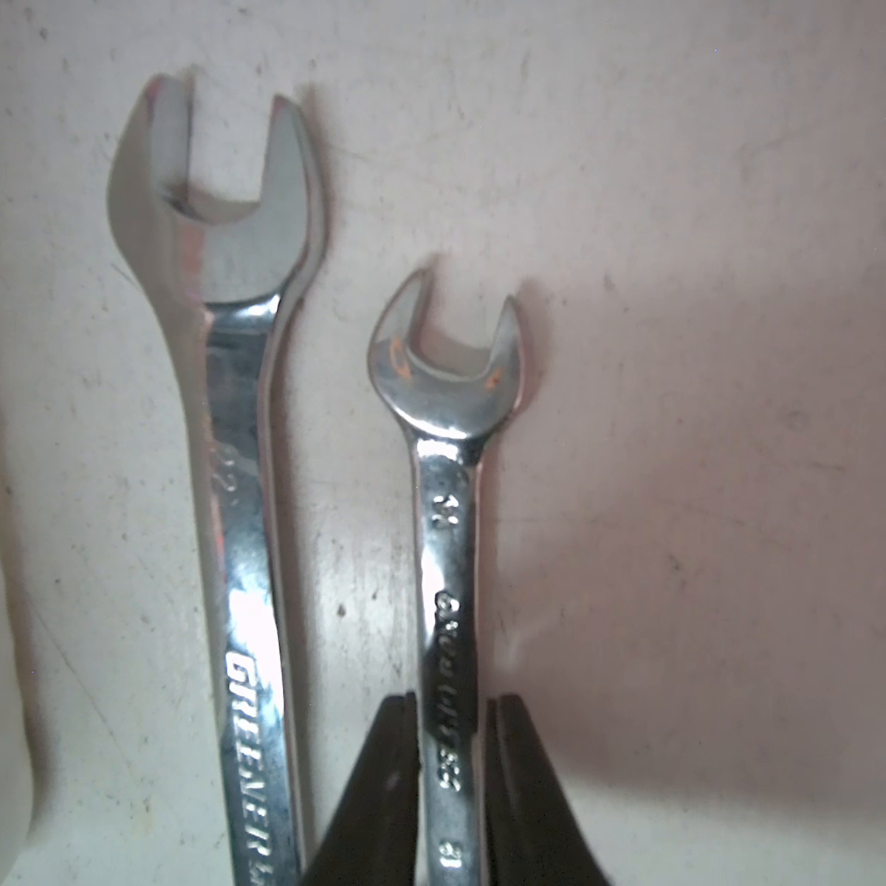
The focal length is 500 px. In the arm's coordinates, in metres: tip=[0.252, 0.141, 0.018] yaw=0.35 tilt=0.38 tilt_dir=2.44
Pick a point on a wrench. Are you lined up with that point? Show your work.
Wrench: pixel (449, 410)
Going straight down, the gripper lands at: (469, 714)
Error right in the picture ~ -0.004 m
Error up in the picture ~ 0.056 m
Picture right, in the arm's axes = (cos(yaw), sin(yaw)) = (cos(0.35), sin(0.35)) = (0.939, 0.343)
Picture up, in the arm's axes = (-sin(yaw), cos(yaw)) = (-0.343, 0.939)
Move = error right * picture right + error up * picture up = -0.004 * (0.939, 0.343) + 0.056 * (-0.343, 0.939) = (-0.023, 0.051) m
Target = tip + move = (0.252, 0.141) + (-0.023, 0.051) = (0.229, 0.192) m
Distance to move = sqrt((-0.023)**2 + 0.051**2) = 0.056 m
Lined up (within 0.02 m)? 0.056 >= 0.02, so no
